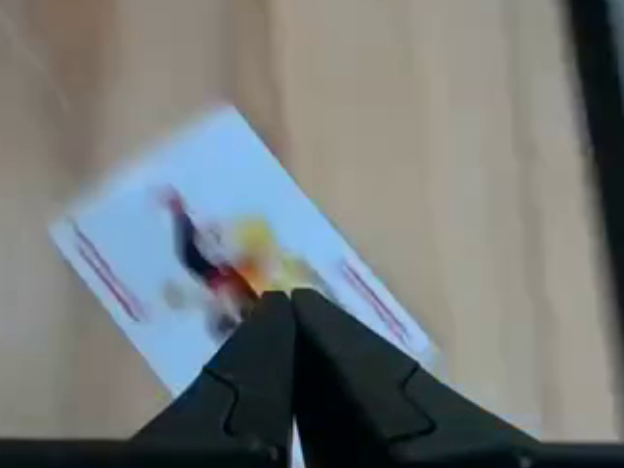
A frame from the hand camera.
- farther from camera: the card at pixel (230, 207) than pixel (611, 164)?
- No.
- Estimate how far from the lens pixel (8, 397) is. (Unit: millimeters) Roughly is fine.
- Around 145 mm.
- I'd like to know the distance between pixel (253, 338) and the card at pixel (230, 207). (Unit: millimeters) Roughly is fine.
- Around 89 mm.
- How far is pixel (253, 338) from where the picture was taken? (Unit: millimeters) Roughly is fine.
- Around 83 mm.
